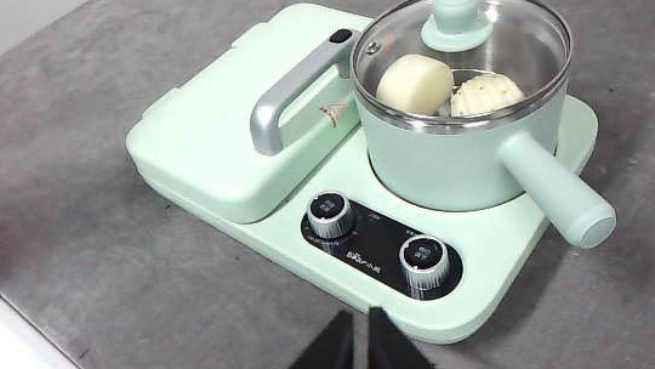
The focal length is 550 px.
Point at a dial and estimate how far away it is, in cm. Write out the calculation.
Location: (330, 215)
Opposite edges: (321, 192), (339, 237)
Size in pixels = √((339 − 321)² + (237 − 192)²) = 48 px
Real size ≈ 3.8 cm
Depth = focal length × real size / size in pixels = 550 × 3.8 / 48 = 43.5 cm
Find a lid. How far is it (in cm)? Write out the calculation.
Location: (497, 30)
Opposite edges: (352, 70), (570, 44)
Size in pixels = √((570 − 352)² + (70 − 44)²) = 220 px
Real size ≈ 15.3 cm
Depth = focal length × real size / size in pixels = 550 × 15.3 / 220 = 38.2 cm
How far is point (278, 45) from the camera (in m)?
0.54
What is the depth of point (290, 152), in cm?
44.1
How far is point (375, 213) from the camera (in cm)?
42.2
